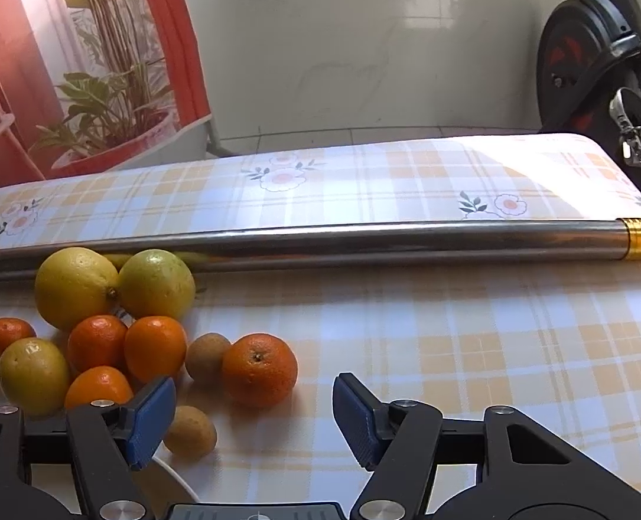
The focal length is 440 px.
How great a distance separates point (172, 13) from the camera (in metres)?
0.90

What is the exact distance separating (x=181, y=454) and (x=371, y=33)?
1.25 meters

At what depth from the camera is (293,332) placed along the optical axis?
250 mm

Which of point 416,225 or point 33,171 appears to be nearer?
point 416,225

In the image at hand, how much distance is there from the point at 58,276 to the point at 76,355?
0.164 ft

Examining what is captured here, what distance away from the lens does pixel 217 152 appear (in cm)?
122.7

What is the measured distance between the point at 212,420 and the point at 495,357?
155mm

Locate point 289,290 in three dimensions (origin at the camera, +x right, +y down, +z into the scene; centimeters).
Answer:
(-1.9, 1.9, 27.3)

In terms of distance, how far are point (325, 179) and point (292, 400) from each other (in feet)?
0.65

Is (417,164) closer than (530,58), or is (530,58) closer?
(417,164)

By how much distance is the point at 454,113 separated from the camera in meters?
1.33

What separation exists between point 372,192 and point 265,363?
0.18 meters

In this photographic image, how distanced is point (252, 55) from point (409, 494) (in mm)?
1314

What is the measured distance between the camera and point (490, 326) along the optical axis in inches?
9.45

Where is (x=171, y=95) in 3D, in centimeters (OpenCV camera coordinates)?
(-36.0, -41.8, 100.7)

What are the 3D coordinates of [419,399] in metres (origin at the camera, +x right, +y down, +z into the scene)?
(0.052, 0.070, 0.213)

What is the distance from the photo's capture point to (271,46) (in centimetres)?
117.7

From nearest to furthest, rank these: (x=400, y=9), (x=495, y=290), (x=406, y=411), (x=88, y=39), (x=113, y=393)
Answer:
(x=406, y=411) → (x=113, y=393) → (x=495, y=290) → (x=88, y=39) → (x=400, y=9)

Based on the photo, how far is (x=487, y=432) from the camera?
3.17 inches

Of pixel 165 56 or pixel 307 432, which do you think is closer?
pixel 307 432

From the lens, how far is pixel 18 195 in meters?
0.41

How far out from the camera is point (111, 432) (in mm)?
83

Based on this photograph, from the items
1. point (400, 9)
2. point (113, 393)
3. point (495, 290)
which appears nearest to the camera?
point (113, 393)
